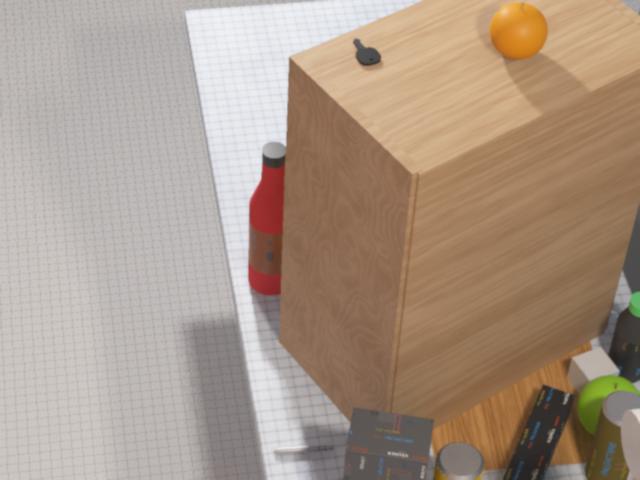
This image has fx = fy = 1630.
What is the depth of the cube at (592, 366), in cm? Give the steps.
Actual size ~ 5.8 cm
Endpoints: (568, 379), (609, 359)
Size in pixels = sqrt((609 - 568)**2 + (379 - 359)**2) = 46 px
Distance = focal length * actual size / size in pixels = 1630 * 5.8 / 46 = 205.5 cm
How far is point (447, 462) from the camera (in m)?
1.773
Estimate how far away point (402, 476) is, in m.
1.763
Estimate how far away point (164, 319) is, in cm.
304.3
